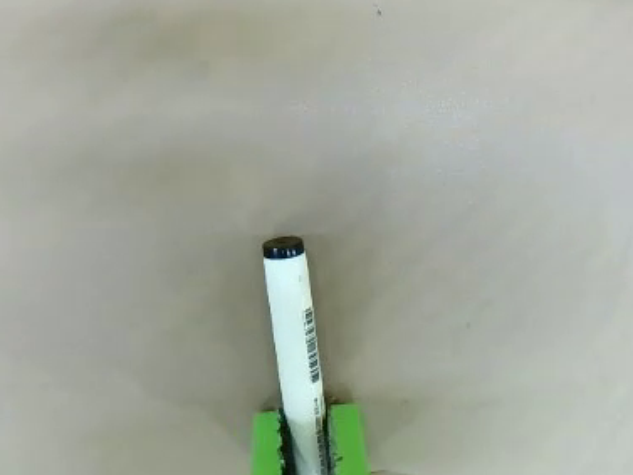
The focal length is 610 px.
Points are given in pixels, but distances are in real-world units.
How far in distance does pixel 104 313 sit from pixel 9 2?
0.081 m

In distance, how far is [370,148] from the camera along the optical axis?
139 mm

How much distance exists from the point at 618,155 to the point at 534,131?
0.025 m

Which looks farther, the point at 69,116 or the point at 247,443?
the point at 247,443

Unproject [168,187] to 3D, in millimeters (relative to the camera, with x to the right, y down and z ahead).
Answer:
(-34, -12, 139)

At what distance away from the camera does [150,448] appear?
158 mm

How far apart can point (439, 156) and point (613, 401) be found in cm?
9.3

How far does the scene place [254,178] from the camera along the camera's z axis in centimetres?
14.0

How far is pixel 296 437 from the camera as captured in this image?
15.0 centimetres

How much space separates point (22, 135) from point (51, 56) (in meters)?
0.020

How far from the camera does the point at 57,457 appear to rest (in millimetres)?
158

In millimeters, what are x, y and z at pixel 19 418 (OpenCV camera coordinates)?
(-84, 52, 153)

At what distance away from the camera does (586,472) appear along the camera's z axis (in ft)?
0.557

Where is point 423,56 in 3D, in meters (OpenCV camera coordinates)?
(0.025, -0.041, 0.134)

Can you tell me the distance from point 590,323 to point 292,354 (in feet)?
0.269

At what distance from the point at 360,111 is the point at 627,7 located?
0.247 ft

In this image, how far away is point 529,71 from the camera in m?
0.136

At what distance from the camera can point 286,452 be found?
0.464 feet

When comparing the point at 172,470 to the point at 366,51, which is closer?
the point at 366,51

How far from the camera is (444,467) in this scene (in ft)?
0.541

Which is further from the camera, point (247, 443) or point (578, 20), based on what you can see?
point (247, 443)
